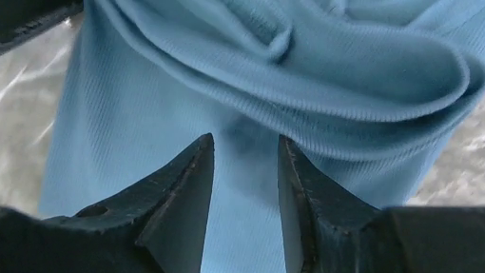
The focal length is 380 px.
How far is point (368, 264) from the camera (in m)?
0.041
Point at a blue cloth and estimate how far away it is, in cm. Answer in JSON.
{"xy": [339, 10], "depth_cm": 15.5}
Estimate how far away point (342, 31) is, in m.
0.150
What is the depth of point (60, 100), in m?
0.182
